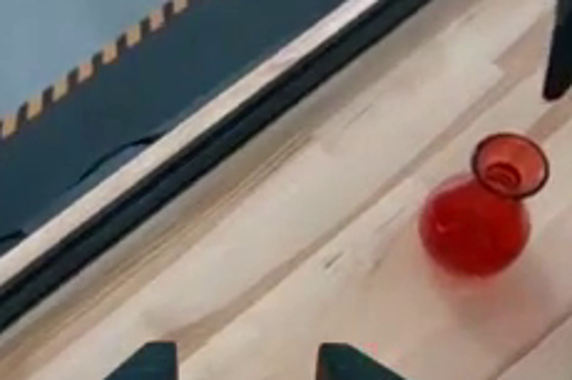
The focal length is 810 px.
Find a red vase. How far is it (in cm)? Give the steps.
Location: (473, 224)
Endpoints: (458, 177), (527, 242)
Size in the image = √((527 - 458)² + (242 - 177)²) = 95 px
True size ≈ 5.8 cm
Distance from the camera = focal length · true size / size in the image = 810 · 5.8 / 95 = 49.5 cm
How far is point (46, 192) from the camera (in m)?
1.539
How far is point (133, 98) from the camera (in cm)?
162.0
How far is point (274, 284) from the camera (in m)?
0.542
